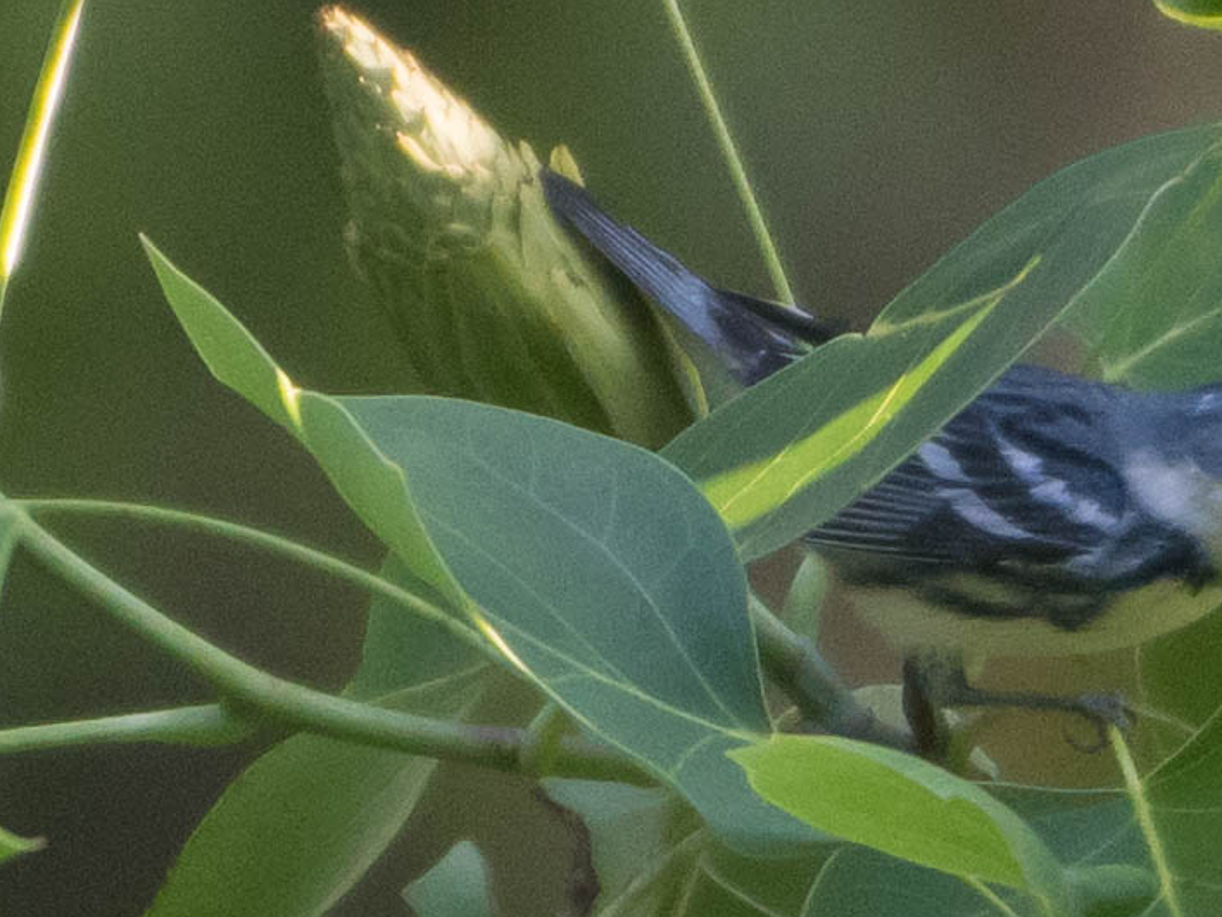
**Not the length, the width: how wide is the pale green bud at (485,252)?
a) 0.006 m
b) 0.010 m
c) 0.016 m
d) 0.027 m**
d

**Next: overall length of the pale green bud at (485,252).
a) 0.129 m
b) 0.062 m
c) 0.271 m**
b

